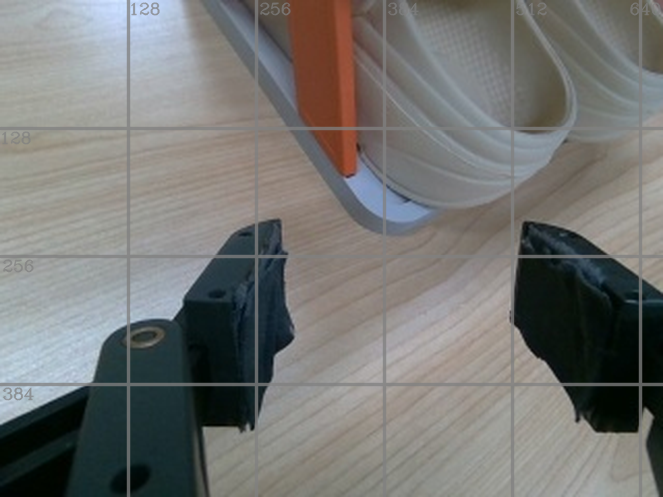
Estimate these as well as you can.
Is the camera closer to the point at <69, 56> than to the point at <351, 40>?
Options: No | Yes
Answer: No
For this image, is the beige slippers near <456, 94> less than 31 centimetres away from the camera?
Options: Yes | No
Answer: Yes
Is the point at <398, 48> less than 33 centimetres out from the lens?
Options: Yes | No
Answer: Yes
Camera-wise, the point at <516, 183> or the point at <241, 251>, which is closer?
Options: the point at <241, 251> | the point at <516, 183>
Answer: the point at <241, 251>
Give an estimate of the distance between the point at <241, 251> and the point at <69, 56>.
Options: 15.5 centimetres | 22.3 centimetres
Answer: 15.5 centimetres
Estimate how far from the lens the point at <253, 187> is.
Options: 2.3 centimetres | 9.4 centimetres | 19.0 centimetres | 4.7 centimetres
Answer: 19.0 centimetres
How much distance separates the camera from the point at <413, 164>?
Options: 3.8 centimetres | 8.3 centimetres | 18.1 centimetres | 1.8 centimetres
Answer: 18.1 centimetres
